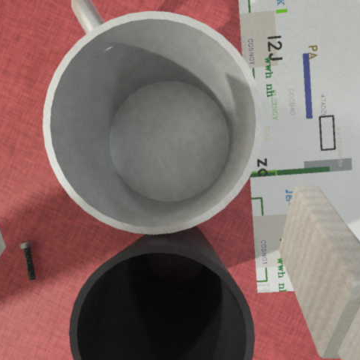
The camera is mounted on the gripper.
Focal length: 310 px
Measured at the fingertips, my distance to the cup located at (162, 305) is 12.7cm.
